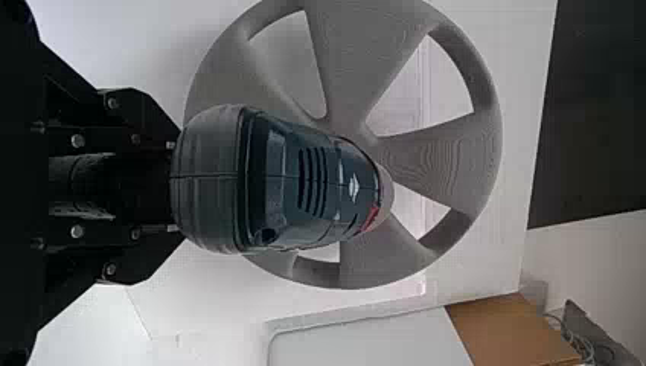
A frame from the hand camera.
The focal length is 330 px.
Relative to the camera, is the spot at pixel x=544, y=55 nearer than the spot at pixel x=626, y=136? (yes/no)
Yes

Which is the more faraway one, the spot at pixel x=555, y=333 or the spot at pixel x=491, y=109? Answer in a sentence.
Of the spot at pixel x=555, y=333 and the spot at pixel x=491, y=109, the more remote from the camera is the spot at pixel x=555, y=333.

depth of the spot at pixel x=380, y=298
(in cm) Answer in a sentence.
The depth of the spot at pixel x=380, y=298 is 46.7 centimetres.

